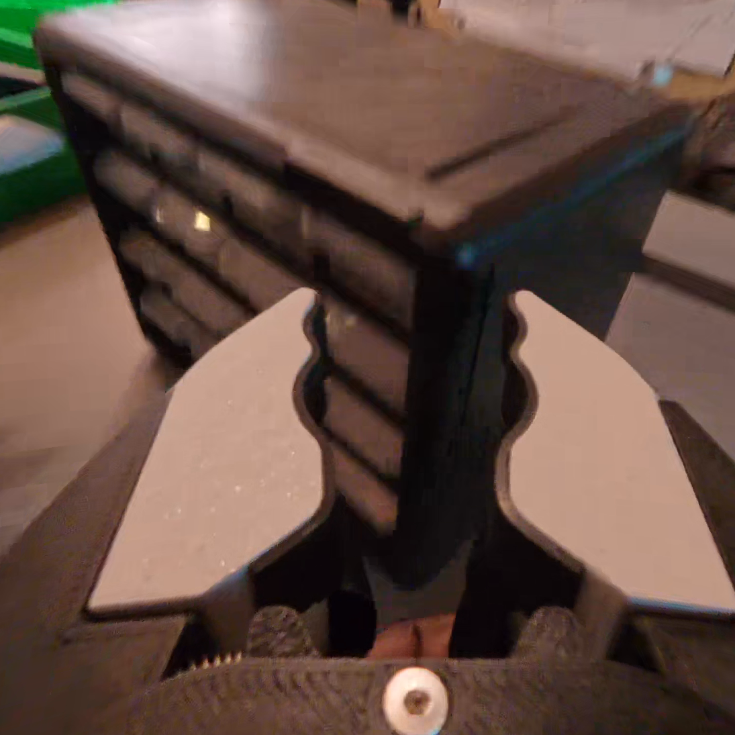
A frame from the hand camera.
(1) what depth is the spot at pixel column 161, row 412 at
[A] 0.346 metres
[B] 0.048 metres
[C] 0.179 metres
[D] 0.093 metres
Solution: [D]
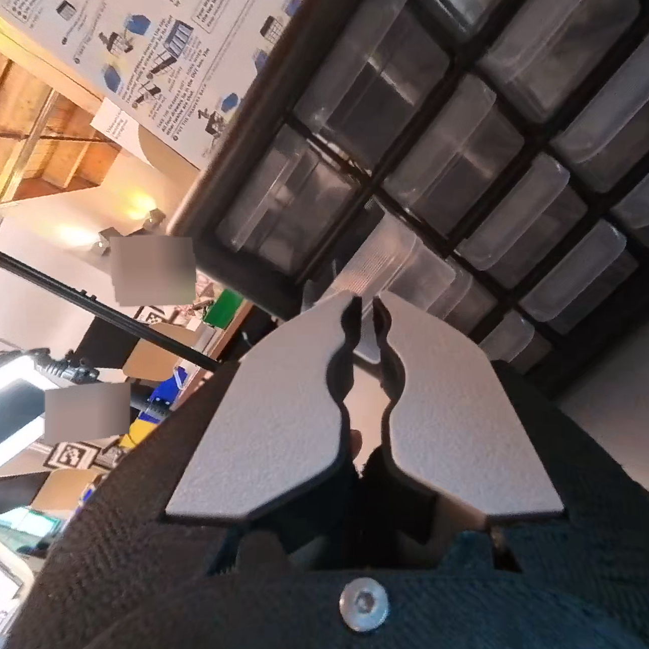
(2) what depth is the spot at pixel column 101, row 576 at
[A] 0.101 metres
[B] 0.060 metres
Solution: [B]
